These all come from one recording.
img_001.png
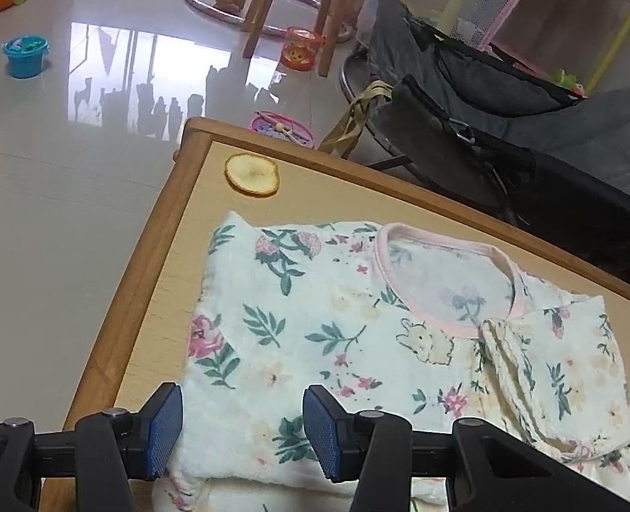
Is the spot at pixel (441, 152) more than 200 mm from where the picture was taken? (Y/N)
Y

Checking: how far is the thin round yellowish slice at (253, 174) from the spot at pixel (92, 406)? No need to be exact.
The distance of the thin round yellowish slice at (253, 174) from the spot at pixel (92, 406) is about 184 mm.

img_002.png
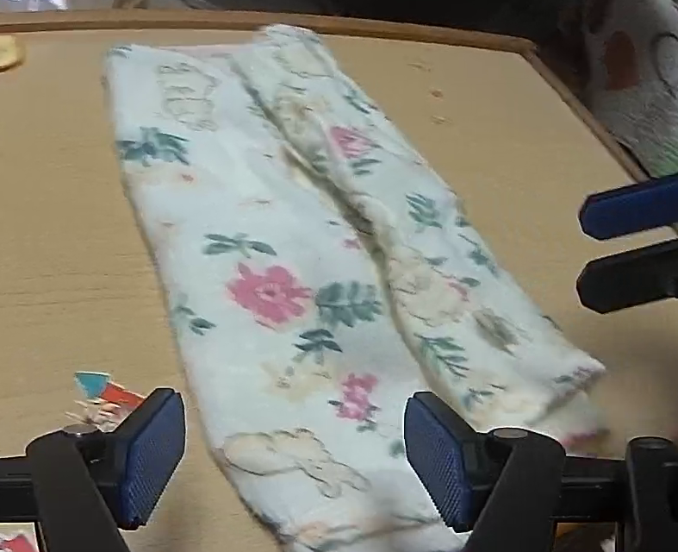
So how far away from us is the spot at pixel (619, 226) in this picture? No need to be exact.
The spot at pixel (619, 226) has a depth from the camera of 227 mm.

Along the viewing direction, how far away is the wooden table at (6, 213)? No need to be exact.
The z-distance from the camera to the wooden table at (6, 213) is 268 mm.

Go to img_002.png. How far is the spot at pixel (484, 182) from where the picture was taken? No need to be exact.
Measured from the camera, the spot at pixel (484, 182) is 388 mm away.

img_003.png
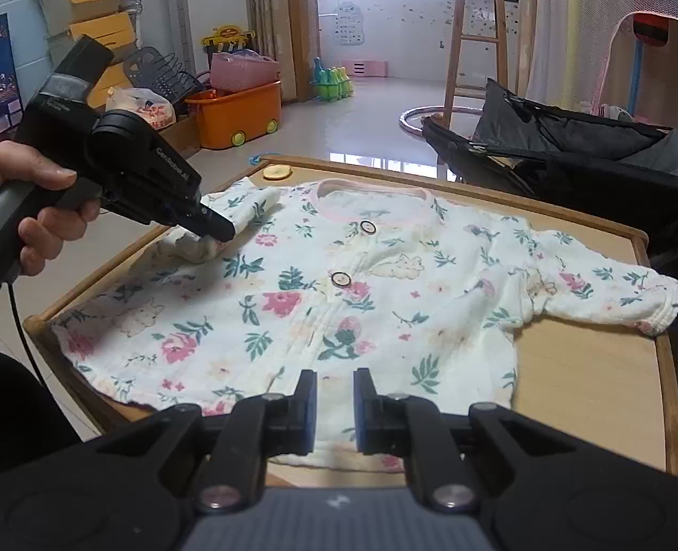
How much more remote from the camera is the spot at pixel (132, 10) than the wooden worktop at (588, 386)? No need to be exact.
The front-to-back separation from the wooden worktop at (588, 386) back to the spot at pixel (132, 10) is 1439 mm.

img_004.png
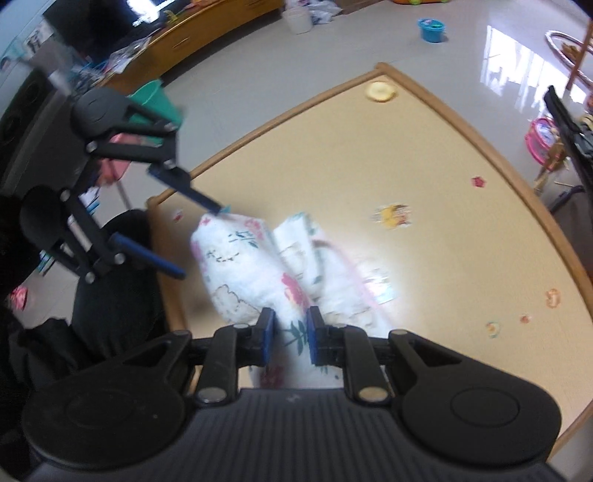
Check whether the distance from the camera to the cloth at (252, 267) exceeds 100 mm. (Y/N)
Y

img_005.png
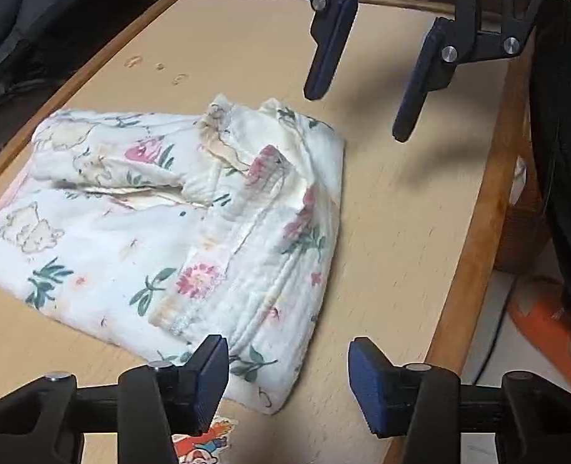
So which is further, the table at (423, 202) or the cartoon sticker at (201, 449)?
Of the table at (423, 202) and the cartoon sticker at (201, 449), the one farther from the camera is the table.

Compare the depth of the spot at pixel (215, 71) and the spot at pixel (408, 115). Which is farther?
In this photo, of the spot at pixel (215, 71) and the spot at pixel (408, 115), the more distant one is the spot at pixel (215, 71).

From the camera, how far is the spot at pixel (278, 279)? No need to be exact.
Along the camera's viewing axis, the spot at pixel (278, 279) is 208 mm out.

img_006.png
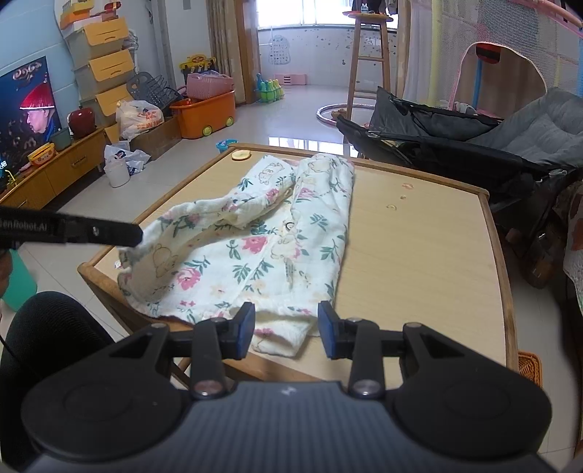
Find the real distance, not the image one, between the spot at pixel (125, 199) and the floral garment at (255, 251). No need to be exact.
The distance from the spot at pixel (125, 199) to the floral garment at (255, 251) is 1413 mm.

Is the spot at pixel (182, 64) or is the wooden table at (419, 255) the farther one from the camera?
Between the spot at pixel (182, 64) and the wooden table at (419, 255), the greater distance from the camera belongs to the spot at pixel (182, 64).

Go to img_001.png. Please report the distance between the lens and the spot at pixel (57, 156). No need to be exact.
As far as I can tell, the spot at pixel (57, 156) is 884 mm from the camera.

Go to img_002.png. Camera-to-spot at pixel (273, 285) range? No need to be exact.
The camera sees the spot at pixel (273, 285) at a depth of 256 mm.

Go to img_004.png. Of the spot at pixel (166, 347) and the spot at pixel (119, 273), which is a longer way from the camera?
Between the spot at pixel (166, 347) and the spot at pixel (119, 273), the one lying at greater depth is the spot at pixel (119, 273).

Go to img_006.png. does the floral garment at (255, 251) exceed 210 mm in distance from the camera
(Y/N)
Y

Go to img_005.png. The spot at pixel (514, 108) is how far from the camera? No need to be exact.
The camera is separated from the spot at pixel (514, 108) by 274 mm.

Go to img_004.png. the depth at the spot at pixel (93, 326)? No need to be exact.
In camera coordinates, the spot at pixel (93, 326) has a depth of 346 mm.

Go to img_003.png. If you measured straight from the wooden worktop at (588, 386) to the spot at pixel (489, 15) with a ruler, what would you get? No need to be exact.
The wooden worktop at (588, 386) and the spot at pixel (489, 15) sit about 4044 mm from each other.

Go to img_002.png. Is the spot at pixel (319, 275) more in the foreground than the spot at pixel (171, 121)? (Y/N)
Y

